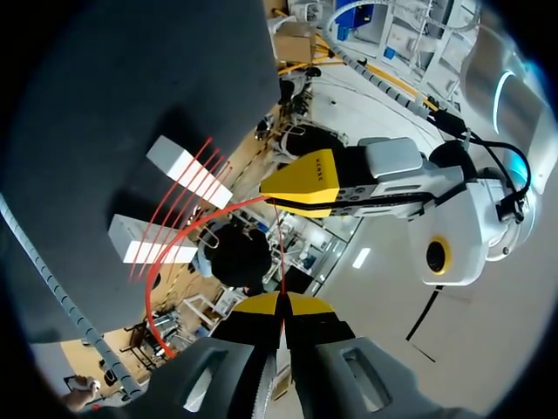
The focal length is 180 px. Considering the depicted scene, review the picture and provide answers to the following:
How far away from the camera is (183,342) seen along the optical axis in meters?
1.962

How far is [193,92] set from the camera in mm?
326

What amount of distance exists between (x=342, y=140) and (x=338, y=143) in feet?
1.127

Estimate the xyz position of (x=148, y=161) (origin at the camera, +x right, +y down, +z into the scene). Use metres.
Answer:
(-0.317, -0.123, 0.333)

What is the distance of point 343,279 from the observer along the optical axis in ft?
15.364

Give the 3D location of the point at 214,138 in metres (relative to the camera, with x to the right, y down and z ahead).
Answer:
(-0.209, -0.224, 0.490)

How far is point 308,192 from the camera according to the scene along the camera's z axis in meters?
0.098

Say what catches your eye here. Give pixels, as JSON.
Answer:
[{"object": "tape", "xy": [281, 253]}]

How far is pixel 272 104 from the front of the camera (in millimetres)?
621

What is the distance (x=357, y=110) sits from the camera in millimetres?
2292

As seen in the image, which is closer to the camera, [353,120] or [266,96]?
[266,96]

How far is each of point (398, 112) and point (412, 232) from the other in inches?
100.42

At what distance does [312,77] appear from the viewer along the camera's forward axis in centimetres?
210.0

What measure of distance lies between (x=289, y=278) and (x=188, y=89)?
2.239 m

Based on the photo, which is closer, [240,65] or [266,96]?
[240,65]

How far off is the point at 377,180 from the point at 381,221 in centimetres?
508.5

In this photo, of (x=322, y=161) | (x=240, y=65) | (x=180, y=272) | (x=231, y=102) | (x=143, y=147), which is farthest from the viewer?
(x=180, y=272)

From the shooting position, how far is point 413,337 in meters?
1.172
